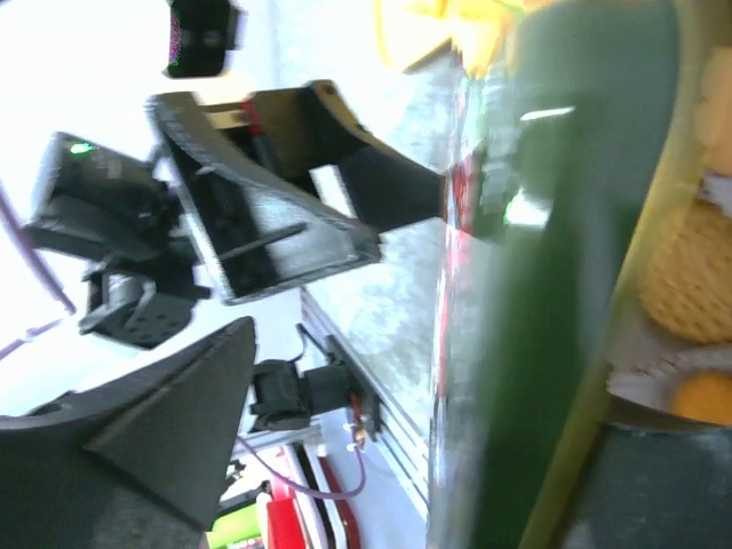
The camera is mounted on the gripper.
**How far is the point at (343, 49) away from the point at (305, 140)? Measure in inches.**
9.6 inches

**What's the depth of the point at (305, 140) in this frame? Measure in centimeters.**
27.0 centimeters

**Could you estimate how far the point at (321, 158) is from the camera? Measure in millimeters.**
276 millimeters

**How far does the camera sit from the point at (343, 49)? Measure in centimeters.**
46.2 centimeters

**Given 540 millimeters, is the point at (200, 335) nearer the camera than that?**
no

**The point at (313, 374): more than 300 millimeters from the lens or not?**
yes

